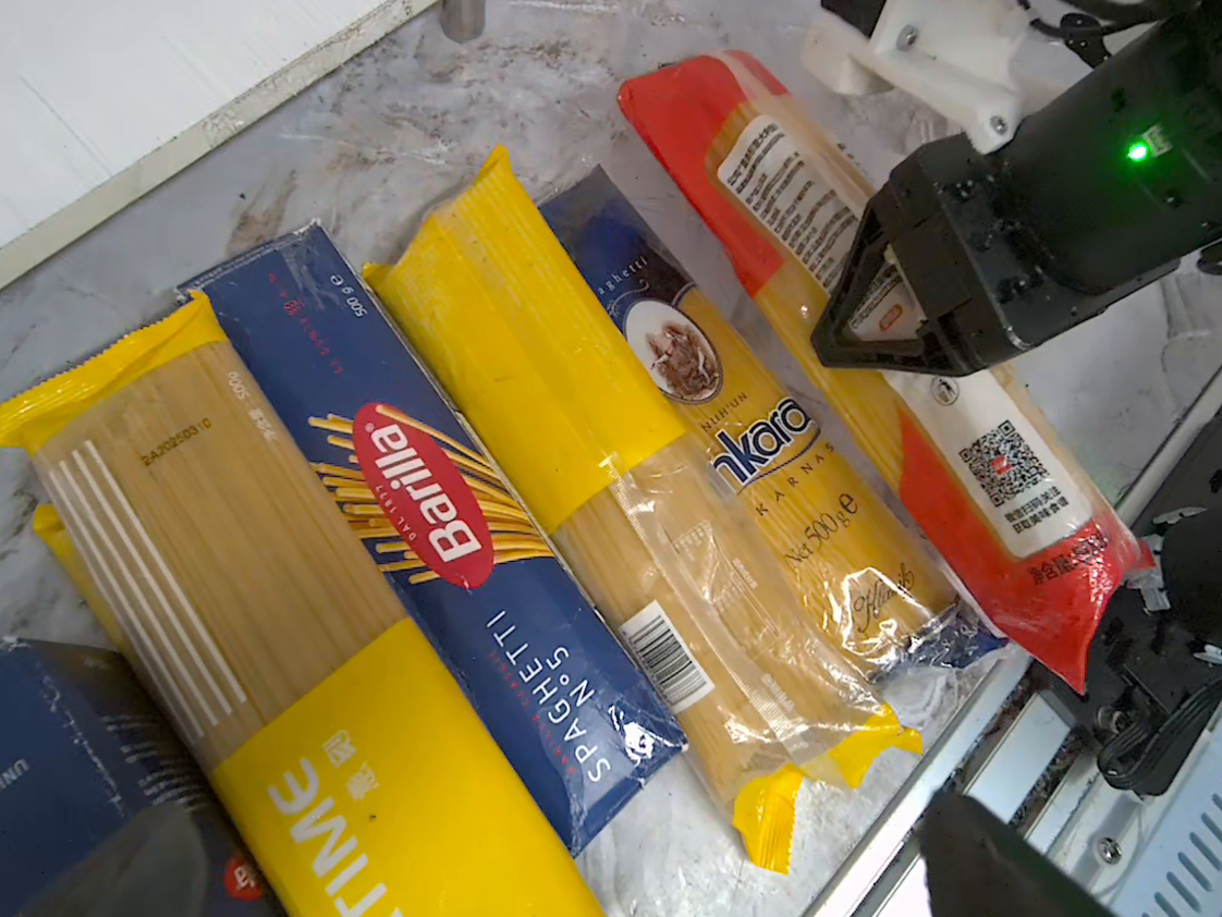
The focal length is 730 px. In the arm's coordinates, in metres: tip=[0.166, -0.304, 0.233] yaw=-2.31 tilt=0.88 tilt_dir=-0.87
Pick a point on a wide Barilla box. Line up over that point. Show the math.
Wide Barilla box: pixel (573, 712)
Spot straight below the gripper: (487, 785)
Offset right in the picture ≈ 0.032 m
Offset up in the picture ≈ 0.023 m
Picture right, in the arm's axes = (cos(yaw), sin(yaw)) = (cos(-2.31), sin(-2.31)) = (-0.674, -0.739)
Picture up, in the arm's axes = (-sin(yaw), cos(yaw)) = (0.739, -0.674)
Move = offset right × picture right + offset up × picture up = 0.032 × (-0.674, -0.739) + 0.023 × (0.739, -0.674) = (-0.005, -0.039) m
New position = tip + move = (0.166, -0.304) + (-0.005, -0.039) = (0.161, -0.343) m
Distance to move = √((-0.005)² + (-0.039)²) = 0.039 m
Already lined up (within 0.02 m)? 0.039 ≥ 0.02, so no
